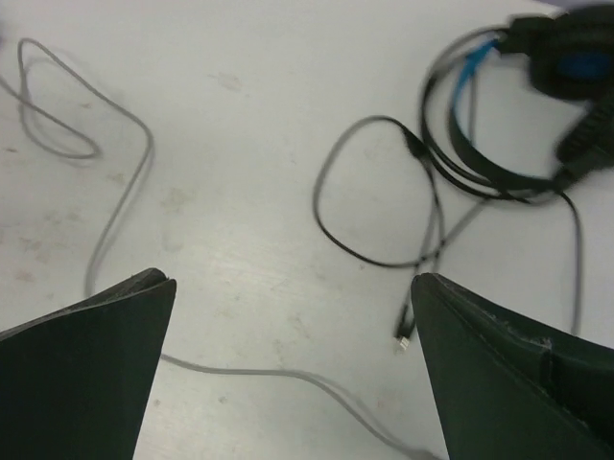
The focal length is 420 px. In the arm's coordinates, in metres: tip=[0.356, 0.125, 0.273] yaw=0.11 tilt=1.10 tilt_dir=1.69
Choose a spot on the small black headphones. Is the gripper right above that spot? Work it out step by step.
Small black headphones: at (585, 47)
Spot straight below the gripper: (297, 308)
Gap right in the image: about 0.270 m
Gap up in the image: about 0.237 m
Image right, in the arm's axes = (cos(yaw), sin(yaw)) = (cos(0.11), sin(0.11)) = (0.994, 0.110)
Image up, in the arm's axes = (-sin(yaw), cos(yaw)) = (-0.110, 0.994)
Move = gap right * image right + gap up * image up = 0.270 * (0.994, 0.110) + 0.237 * (-0.110, 0.994) = (0.242, 0.265) m
New position = tip + move = (0.356, 0.125) + (0.242, 0.265) = (0.598, 0.390) m
Distance to move = sqrt(0.242^2 + 0.265^2) = 0.359 m
Lined up (within 0.02 m)? 0.359 >= 0.02, so no
